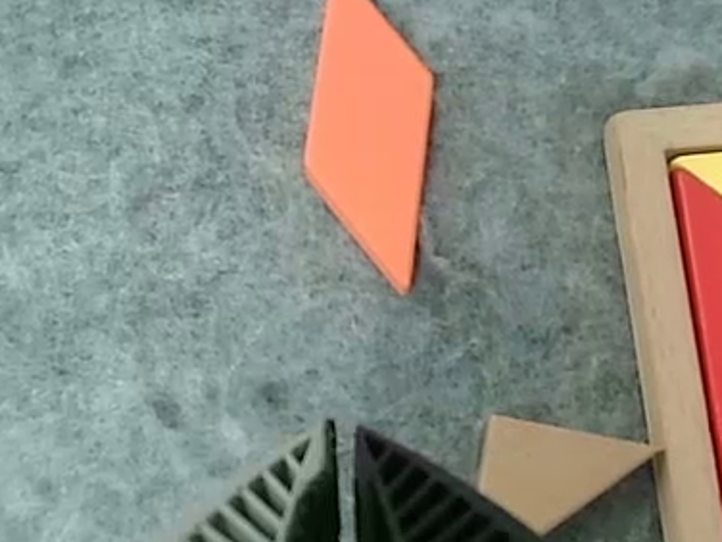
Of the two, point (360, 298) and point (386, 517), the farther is point (360, 298).
